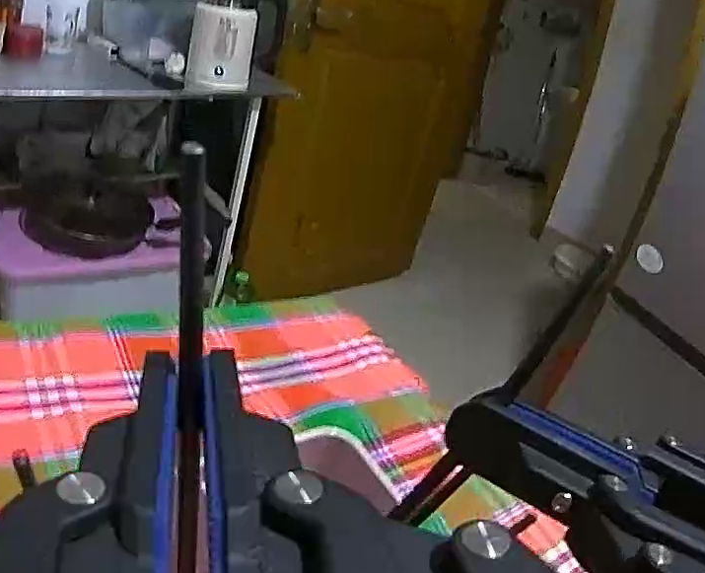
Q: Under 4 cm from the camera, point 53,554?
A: No
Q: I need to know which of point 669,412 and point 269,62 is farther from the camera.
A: Point 269,62
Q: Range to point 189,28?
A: 129 cm
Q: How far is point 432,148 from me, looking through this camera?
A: 204 cm
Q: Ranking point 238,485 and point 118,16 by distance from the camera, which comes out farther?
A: Point 118,16
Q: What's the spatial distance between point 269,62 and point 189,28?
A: 21 cm
